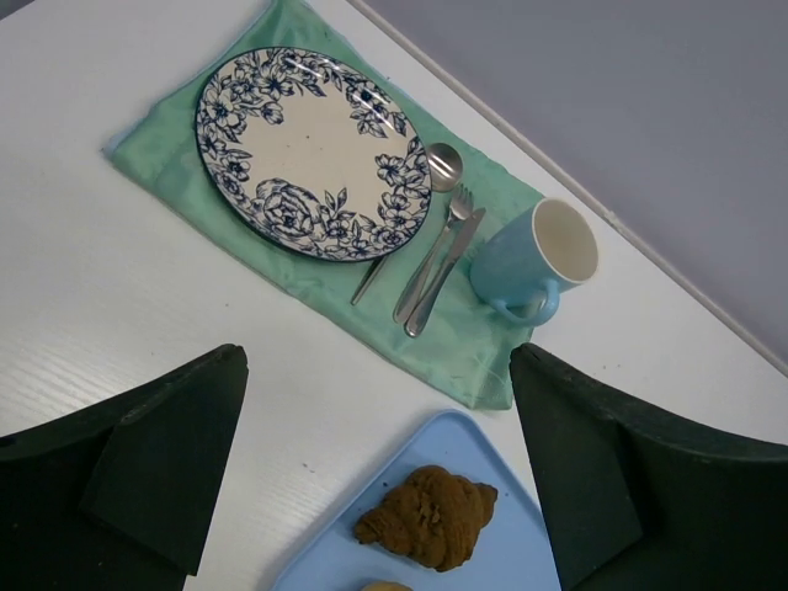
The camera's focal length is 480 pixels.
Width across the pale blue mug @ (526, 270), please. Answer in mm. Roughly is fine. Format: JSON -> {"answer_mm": 79}
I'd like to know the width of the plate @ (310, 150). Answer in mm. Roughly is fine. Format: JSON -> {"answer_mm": 213}
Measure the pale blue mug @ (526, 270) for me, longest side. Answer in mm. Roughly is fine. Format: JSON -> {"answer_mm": 116}
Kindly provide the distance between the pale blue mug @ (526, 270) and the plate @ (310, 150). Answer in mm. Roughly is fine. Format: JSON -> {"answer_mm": 217}
